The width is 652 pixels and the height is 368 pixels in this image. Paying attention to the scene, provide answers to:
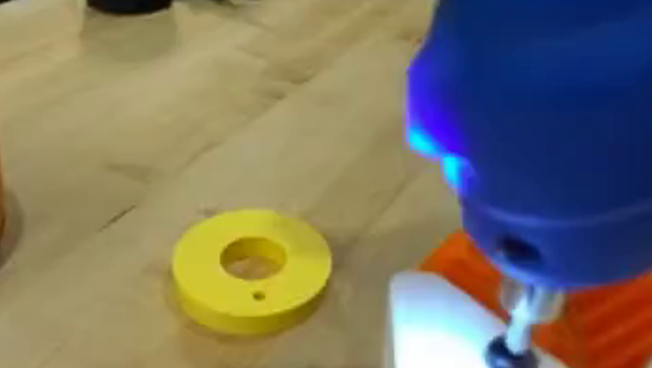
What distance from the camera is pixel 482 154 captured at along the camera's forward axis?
10.9 cm

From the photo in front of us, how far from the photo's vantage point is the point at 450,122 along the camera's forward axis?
4.35 inches

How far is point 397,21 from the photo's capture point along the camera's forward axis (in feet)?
2.38

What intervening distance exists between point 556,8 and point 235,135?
0.44 metres

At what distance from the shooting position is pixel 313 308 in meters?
0.38

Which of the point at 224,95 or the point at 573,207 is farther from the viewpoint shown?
the point at 224,95

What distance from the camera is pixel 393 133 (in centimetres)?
54.1

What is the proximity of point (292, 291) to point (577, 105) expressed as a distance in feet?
0.96

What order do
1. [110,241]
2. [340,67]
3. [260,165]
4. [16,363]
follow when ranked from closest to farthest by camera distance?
1. [16,363]
2. [110,241]
3. [260,165]
4. [340,67]

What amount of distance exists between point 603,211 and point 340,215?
0.35 m

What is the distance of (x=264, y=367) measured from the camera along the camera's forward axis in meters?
0.35

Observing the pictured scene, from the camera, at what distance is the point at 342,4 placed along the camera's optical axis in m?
0.75

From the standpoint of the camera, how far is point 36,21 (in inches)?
25.88

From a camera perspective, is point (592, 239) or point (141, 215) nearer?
point (592, 239)

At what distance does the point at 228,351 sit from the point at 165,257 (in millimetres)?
83

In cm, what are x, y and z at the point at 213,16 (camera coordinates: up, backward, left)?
(16.9, -70.2, 11.3)

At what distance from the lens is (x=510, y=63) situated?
97 millimetres

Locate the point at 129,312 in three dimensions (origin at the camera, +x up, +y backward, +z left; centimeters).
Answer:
(-6.9, -37.5, 10.5)

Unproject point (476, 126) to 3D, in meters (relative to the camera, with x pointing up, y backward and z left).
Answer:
(0.009, -0.106, -0.023)

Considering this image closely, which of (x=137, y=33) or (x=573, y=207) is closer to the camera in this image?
(x=573, y=207)

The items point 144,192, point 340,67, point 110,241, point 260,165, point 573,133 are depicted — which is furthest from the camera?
point 340,67

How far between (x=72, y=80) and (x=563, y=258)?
527 millimetres
